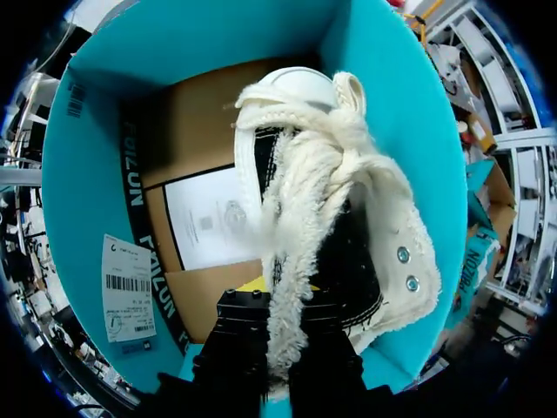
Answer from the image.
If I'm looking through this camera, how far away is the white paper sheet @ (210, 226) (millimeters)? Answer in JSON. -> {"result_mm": 207}
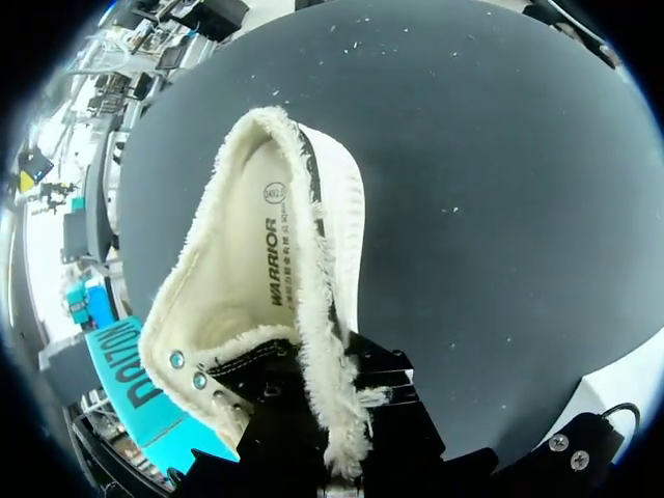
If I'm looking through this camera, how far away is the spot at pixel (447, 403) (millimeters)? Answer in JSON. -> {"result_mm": 134}
